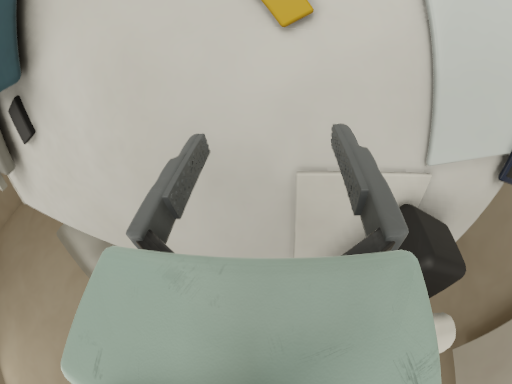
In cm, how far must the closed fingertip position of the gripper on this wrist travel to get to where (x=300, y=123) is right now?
5.8

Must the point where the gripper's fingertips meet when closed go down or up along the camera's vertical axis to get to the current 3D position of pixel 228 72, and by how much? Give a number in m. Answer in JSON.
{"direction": "up", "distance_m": 0.062}

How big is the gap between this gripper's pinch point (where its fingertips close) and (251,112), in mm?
55

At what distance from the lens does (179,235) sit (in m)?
0.309

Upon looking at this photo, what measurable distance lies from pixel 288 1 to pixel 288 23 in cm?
1.7

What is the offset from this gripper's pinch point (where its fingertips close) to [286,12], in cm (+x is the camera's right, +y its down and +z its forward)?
(1.4, -9.0, -2.3)

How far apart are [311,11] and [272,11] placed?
2.7 cm

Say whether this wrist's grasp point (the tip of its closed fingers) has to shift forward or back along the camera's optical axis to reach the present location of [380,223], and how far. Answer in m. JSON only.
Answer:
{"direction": "back", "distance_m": 0.067}

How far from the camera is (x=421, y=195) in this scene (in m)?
0.194

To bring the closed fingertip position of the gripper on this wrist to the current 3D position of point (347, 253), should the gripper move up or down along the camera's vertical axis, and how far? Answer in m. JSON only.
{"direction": "down", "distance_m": 0.054}

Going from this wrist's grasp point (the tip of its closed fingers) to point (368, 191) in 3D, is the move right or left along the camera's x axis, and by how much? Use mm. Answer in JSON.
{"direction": "right", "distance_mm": 37}

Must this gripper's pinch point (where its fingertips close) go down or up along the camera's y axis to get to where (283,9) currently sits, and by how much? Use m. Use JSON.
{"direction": "up", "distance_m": 0.092}

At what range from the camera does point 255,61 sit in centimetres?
14.2

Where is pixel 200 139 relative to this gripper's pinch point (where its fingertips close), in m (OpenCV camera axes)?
(-0.042, 0.002, -0.005)

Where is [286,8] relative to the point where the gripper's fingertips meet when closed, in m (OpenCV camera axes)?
(0.014, -0.092, -0.025)

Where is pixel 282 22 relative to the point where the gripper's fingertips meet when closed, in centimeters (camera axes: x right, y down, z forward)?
(1.1, -8.4, -1.7)

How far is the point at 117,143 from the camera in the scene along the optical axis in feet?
0.680

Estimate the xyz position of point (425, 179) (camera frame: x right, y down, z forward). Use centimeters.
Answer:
(18.7, -1.4, 18.0)

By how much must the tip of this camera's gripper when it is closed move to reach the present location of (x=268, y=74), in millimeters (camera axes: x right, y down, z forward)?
(2, -58, 18)

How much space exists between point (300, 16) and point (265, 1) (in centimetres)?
2.7
